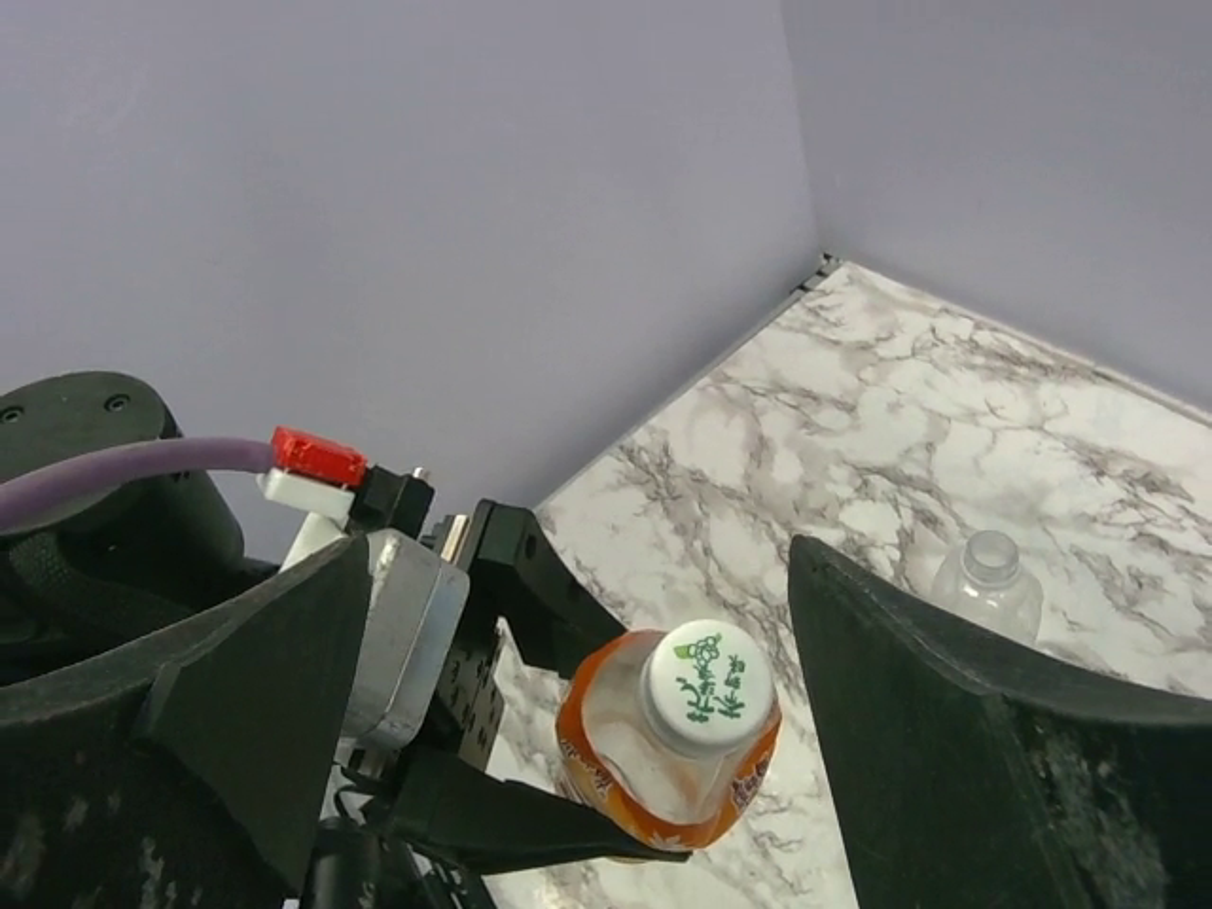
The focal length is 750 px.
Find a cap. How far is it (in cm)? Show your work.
Pixel: (709, 680)
Edge pixels: (685, 624), (727, 748)
Size in pixels = sqrt((727 - 685)**2 + (748 - 624)**2) = 131 px
Real size ~ 2.9 cm
Distance from the camera = focal length * real size / size in pixels = 750 * 2.9 / 131 = 16.6 cm
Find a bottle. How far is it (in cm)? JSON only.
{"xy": [667, 724], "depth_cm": 16.5}
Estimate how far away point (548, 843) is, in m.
0.223
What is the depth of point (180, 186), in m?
0.502
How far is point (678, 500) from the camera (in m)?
0.761
